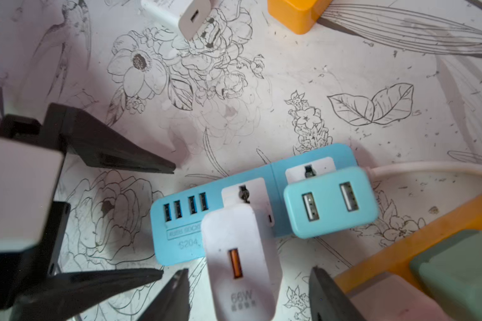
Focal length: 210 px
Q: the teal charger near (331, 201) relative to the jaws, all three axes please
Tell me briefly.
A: Go 0.04 meters right, 0.03 meters up and 0.02 meters forward.
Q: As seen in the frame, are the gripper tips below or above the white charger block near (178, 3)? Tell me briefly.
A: In the frame, the gripper tips are below the white charger block near (178, 3).
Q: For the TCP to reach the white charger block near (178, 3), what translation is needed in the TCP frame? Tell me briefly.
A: 0.07 meters left, 0.13 meters up and 0.19 meters forward to get there.
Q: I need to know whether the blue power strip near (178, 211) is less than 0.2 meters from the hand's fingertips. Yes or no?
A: Yes
